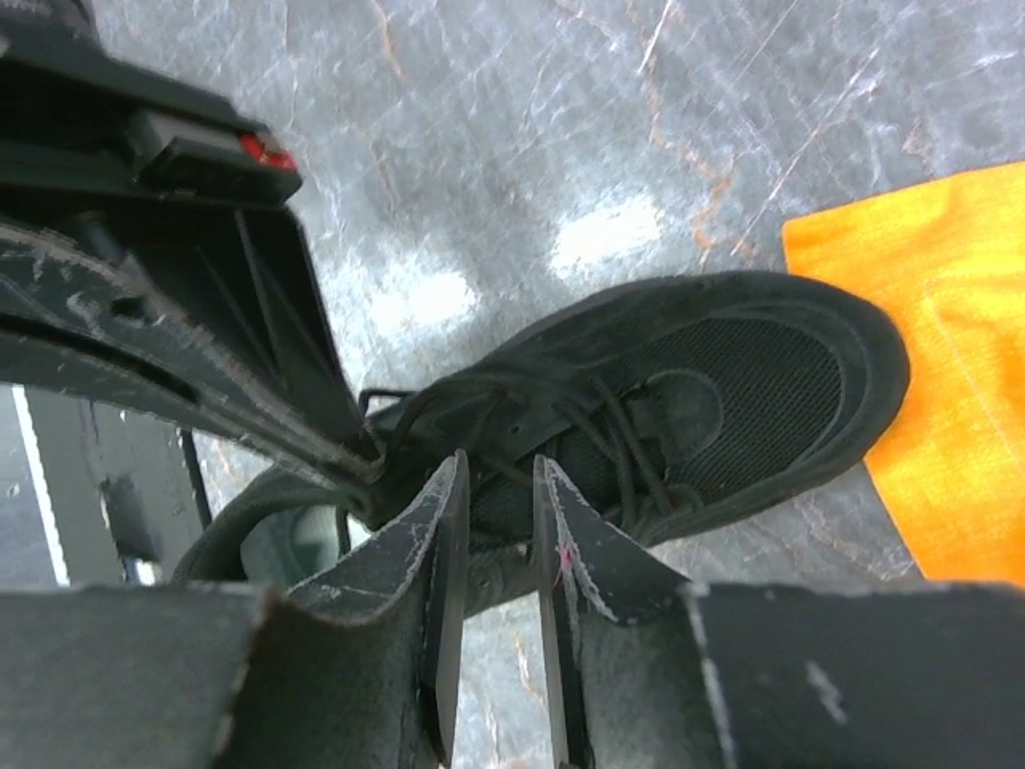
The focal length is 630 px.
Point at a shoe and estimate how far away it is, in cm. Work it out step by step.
Position in the image: (695, 401)
Opposite edges: (356, 514), (894, 330)
Size in the image = √((894 − 356)² + (514 − 330)²) = 569 px
Real size ≈ 17.9 cm
Distance = focal length × real size / size in the image = 630 × 17.9 / 569 = 19.8 cm
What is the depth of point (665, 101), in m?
0.267
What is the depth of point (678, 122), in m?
0.265
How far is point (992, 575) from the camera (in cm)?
22.8
